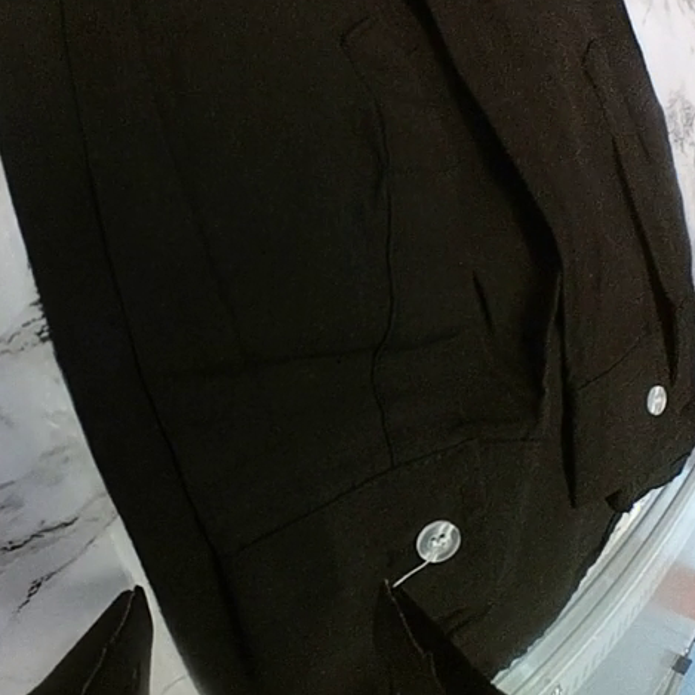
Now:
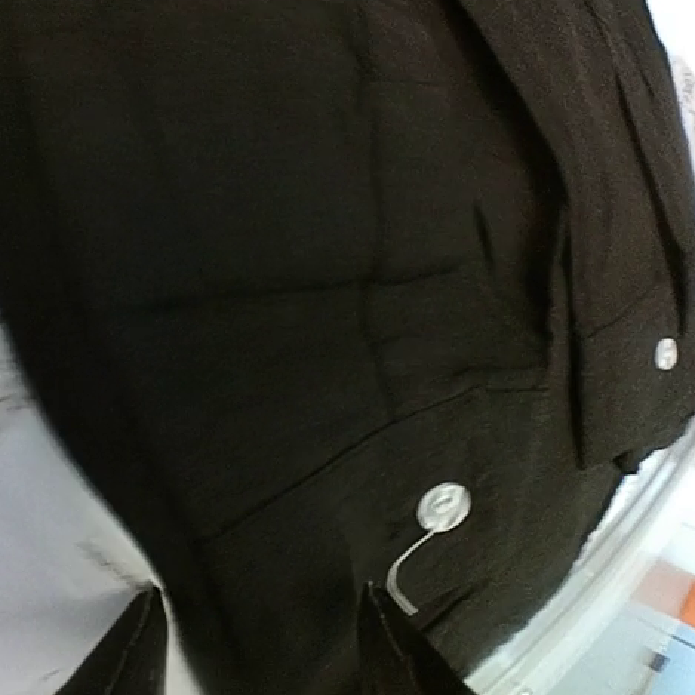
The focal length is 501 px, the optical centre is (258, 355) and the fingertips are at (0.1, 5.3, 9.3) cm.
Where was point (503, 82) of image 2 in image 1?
[506, 164]
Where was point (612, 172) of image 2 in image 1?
[605, 238]
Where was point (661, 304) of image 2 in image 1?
[652, 355]
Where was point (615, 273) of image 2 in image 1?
[606, 329]
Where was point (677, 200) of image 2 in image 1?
[669, 256]
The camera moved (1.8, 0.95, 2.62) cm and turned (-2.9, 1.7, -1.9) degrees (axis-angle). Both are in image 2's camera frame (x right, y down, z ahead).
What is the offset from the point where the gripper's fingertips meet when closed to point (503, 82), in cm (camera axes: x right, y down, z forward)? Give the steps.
Same point in image 1: (506, 164)
Lens distortion: too large to triangulate
Depth by eye ≈ 11.5 cm
Right of the camera ≈ 6.9 cm
Down from the camera ≈ -7.7 cm
Offset = (right, down, depth) - fingertips = (6.9, -7.7, 11.5) - (0.1, 5.3, 9.3) = (6.8, -13.0, 2.2) cm
Between the fingers? no
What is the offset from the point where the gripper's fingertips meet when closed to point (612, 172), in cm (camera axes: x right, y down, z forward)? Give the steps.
Same point in image 1: (605, 238)
Lens distortion: too large to triangulate
Depth by eye ≈ 14.7 cm
Right of the camera ≈ 13.3 cm
Down from the camera ≈ -6.9 cm
Offset = (right, down, depth) - fingertips = (13.3, -6.9, 14.7) - (0.1, 5.3, 9.3) = (13.2, -12.2, 5.4) cm
Between the fingers? no
